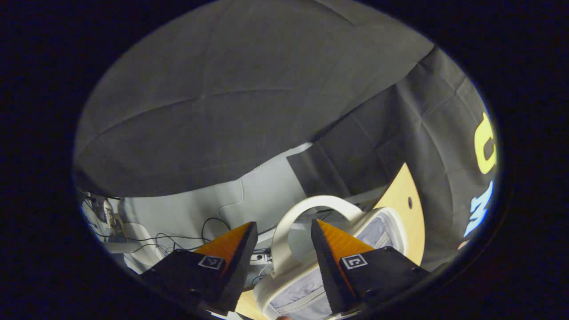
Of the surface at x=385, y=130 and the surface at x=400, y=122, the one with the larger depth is the surface at x=385, y=130.
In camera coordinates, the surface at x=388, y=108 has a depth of 63.4 cm.
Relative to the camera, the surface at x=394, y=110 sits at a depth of 60.3 cm.
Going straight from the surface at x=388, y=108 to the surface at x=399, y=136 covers 20.5 cm.
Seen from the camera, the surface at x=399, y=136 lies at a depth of 62.5 cm.
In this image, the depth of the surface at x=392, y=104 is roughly 60.1 cm.
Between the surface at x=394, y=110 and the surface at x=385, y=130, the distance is 16.6 cm.
